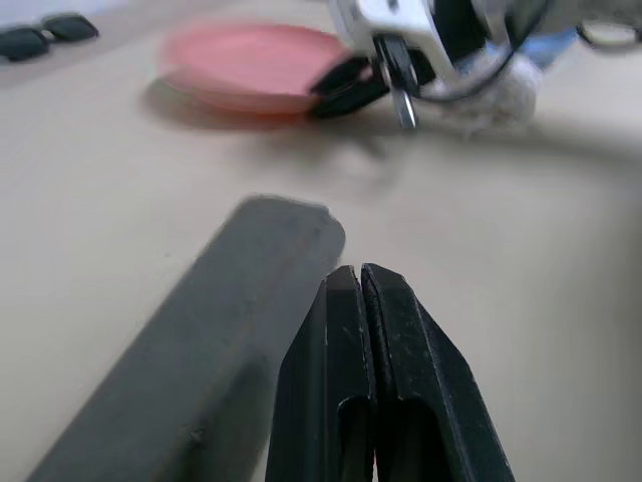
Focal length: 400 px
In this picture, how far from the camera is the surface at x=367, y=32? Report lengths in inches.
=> Estimated at 8 in.
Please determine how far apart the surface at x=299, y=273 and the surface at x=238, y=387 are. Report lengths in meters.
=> Roughly 0.05 m.
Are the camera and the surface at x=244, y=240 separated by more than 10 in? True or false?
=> False.
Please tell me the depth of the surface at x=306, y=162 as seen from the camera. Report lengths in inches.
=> About 11 in.
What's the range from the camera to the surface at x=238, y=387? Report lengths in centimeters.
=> Close to 13 cm.
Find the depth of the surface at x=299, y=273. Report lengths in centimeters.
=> Looks like 17 cm.
